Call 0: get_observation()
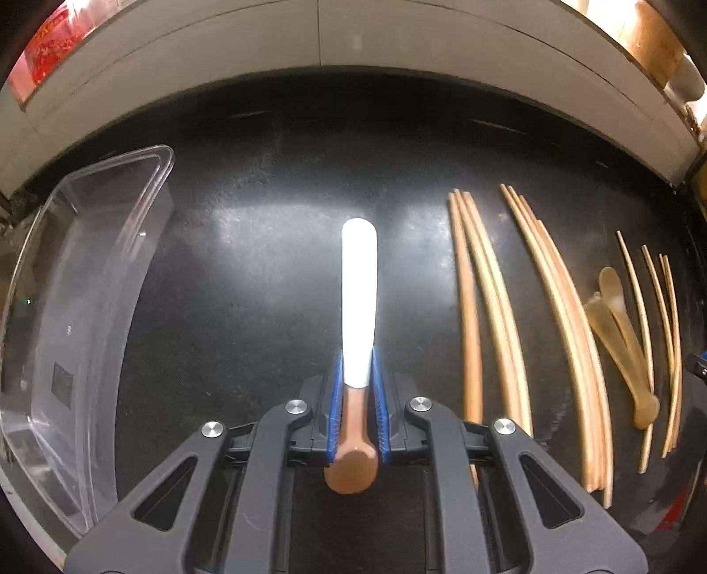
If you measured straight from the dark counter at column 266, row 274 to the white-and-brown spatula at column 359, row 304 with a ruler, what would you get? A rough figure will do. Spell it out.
Seven centimetres.
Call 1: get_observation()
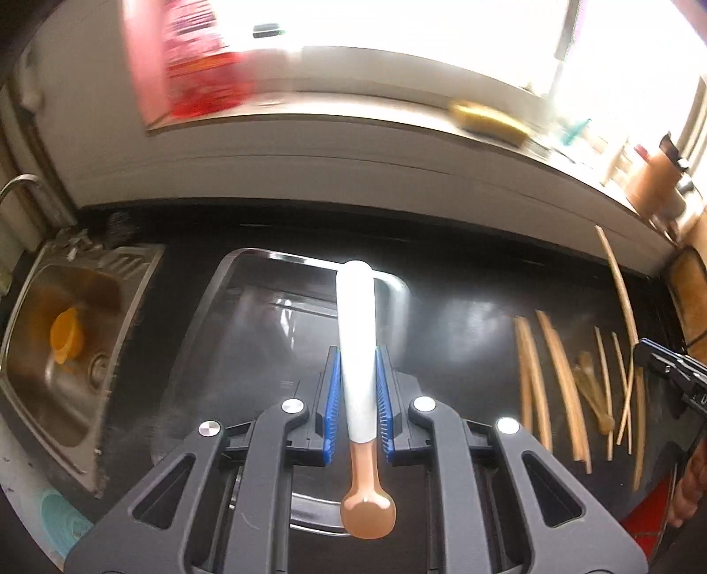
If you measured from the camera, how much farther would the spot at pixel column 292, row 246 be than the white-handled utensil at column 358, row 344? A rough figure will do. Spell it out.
Twenty-four centimetres.
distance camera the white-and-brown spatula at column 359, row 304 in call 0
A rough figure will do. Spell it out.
Twelve centimetres.
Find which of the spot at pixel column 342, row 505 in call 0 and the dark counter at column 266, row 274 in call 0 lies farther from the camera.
The dark counter at column 266, row 274 in call 0.
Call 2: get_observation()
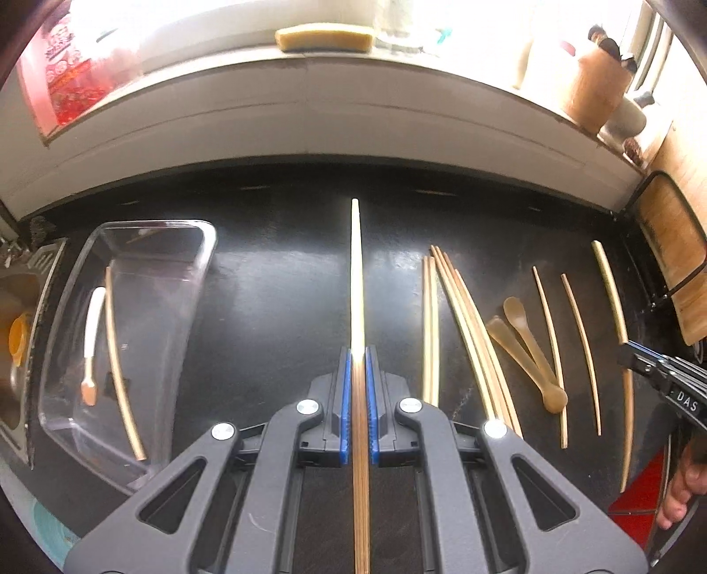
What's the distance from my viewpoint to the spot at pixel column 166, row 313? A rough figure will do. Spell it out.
Twenty-five centimetres.
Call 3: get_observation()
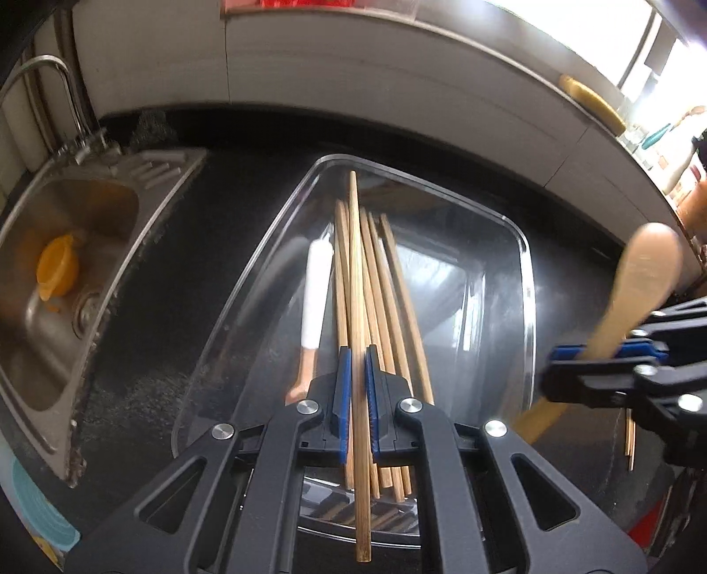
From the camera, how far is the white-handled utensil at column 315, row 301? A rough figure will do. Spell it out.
Nineteen centimetres.
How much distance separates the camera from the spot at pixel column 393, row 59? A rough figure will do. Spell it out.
Twenty-one centimetres.
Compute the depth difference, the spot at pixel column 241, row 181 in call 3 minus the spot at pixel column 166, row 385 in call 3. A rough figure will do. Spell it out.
Ten centimetres.
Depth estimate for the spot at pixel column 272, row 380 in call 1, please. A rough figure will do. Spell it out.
Twenty-five centimetres.
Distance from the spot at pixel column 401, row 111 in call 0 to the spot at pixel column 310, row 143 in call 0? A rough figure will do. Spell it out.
Ten centimetres.
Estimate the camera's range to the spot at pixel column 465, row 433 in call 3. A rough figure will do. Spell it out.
Seven centimetres.
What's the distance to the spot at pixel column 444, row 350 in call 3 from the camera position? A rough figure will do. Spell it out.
Twenty-two centimetres.
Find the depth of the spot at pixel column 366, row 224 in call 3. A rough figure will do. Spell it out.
Twenty-four centimetres.
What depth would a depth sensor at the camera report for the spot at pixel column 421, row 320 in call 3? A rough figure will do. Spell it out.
Twenty-two centimetres.
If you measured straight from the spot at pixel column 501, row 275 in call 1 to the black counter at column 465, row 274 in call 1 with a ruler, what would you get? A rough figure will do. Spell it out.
Seven centimetres.
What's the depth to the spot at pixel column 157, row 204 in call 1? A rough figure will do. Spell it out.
Thirty-five centimetres.
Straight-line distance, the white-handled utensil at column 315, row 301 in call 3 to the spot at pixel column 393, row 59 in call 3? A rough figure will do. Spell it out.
Twenty-six centimetres.
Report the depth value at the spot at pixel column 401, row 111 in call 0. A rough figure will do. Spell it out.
Twenty-three centimetres.
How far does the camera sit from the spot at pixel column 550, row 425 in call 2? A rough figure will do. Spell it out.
Twenty-two centimetres.
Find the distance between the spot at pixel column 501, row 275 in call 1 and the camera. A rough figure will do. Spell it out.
Thirty-seven centimetres.
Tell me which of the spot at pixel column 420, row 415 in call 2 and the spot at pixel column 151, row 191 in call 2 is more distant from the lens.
The spot at pixel column 151, row 191 in call 2.
